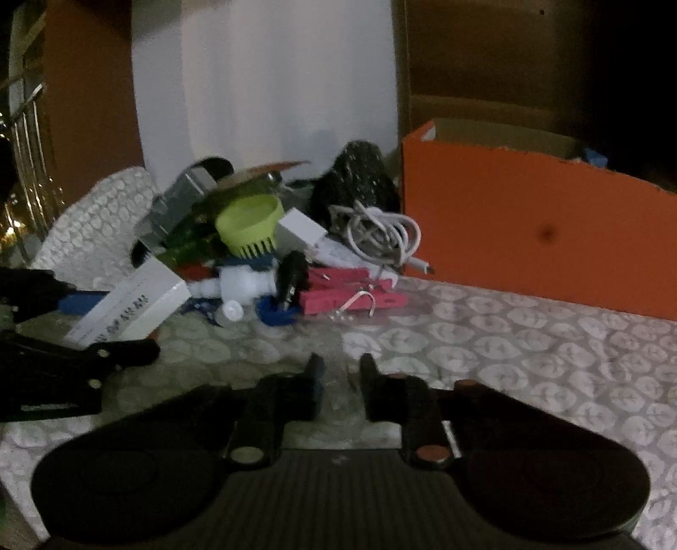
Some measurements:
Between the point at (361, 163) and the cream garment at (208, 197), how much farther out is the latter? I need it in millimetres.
Cream garment not visible.
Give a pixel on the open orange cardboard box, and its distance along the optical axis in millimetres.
(537, 237), 193 mm
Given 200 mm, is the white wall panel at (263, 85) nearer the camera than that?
No.
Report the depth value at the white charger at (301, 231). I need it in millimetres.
About 225 mm.
